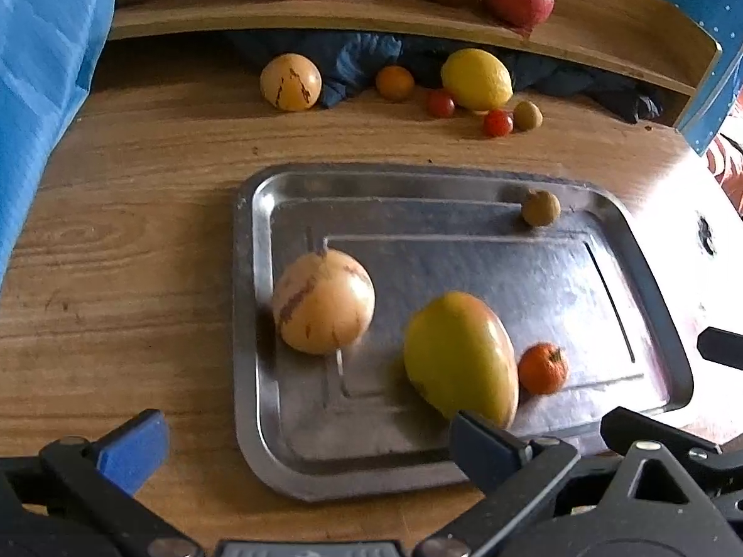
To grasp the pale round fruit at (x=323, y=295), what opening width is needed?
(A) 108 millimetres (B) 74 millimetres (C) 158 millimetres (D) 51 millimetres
D
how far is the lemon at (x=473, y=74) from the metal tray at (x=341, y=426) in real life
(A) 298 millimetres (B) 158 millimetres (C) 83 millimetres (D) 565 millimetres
A
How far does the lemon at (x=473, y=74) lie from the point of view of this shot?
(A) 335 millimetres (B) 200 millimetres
A
